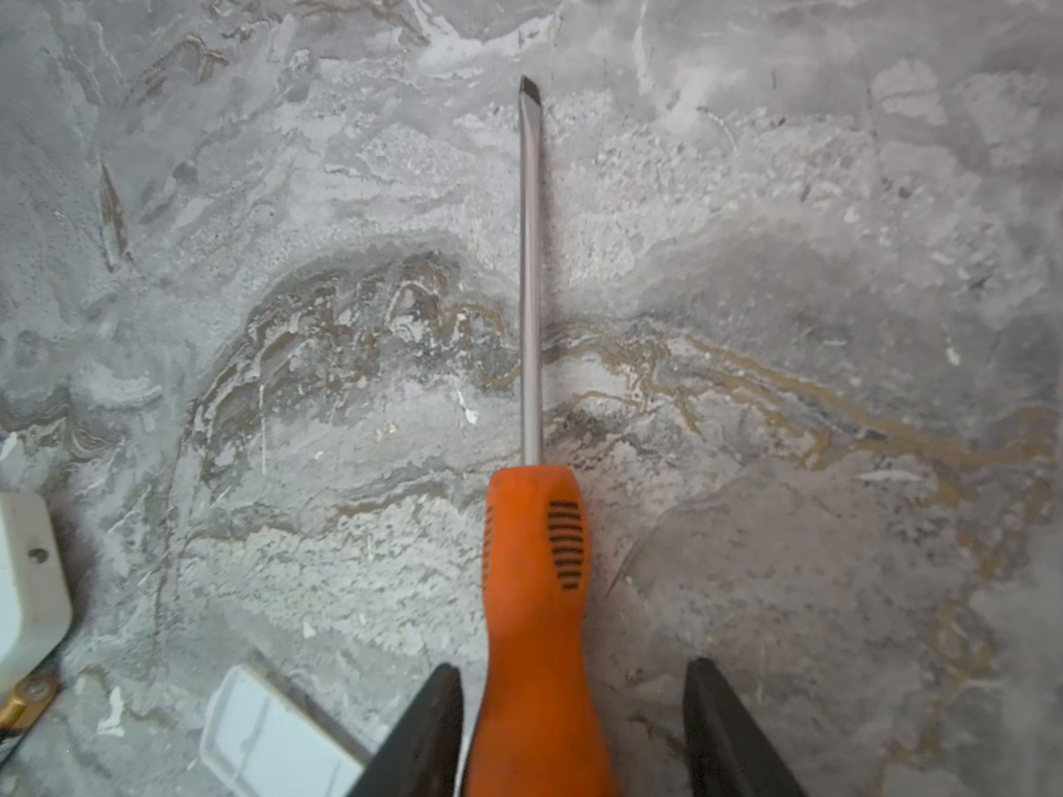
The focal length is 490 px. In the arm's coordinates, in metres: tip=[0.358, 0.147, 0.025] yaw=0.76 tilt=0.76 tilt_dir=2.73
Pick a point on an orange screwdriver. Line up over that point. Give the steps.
Orange screwdriver: pixel (535, 586)
Going straight down, the gripper lands at: (568, 690)
Offset right in the picture: about -0.003 m
Offset up in the picture: about 0.019 m
Picture right, in the arm's axes = (cos(yaw), sin(yaw)) = (cos(0.76), sin(0.76)) = (0.725, 0.689)
Picture up, in the arm's axes = (-sin(yaw), cos(yaw)) = (-0.689, 0.725)
Move = offset right * picture right + offset up * picture up = -0.003 * (0.725, 0.689) + 0.019 * (-0.689, 0.725) = (-0.015, 0.012) m
Goal = tip + move = (0.358, 0.147) + (-0.015, 0.012) = (0.343, 0.159) m
Distance to move = sqrt((-0.015)^2 + 0.012^2) = 0.019 m
Lined up before moving (within 0.02 m)? 0.019 < 0.02, so yes
